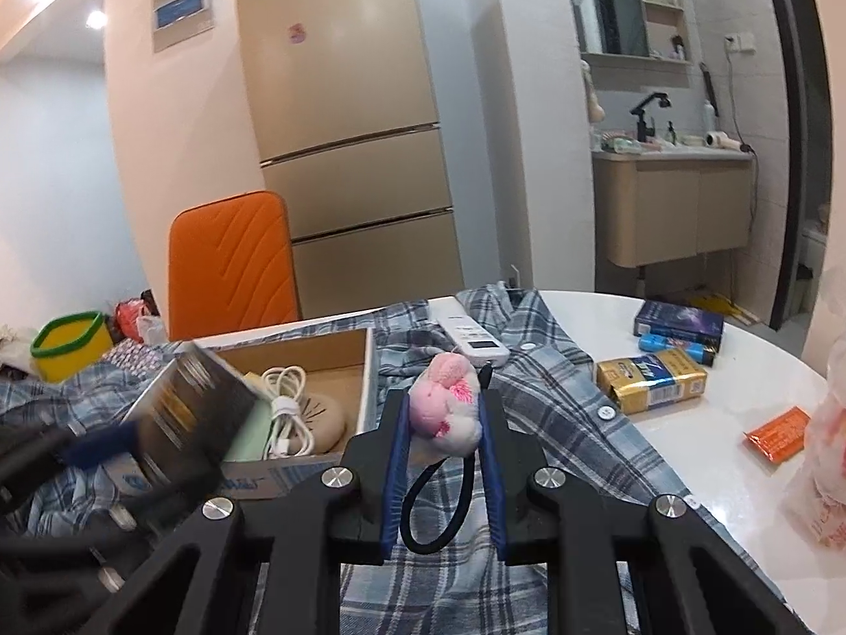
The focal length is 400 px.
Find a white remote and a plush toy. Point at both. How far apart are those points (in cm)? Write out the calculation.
White remote: pixel (474, 342), depth ≈ 35.8 cm
Plush toy: pixel (445, 394), depth ≈ 11.6 cm
Difference in the image plane ≈ 3.0 cm
Depth difference = 35.8 - 11.6 = 24.2 cm
Distance = √(difference in the image plane² + depth difference²) = √(3.0² + 24.2²) = 24.4 cm
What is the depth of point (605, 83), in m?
1.480
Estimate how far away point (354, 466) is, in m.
0.084
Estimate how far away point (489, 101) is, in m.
1.387
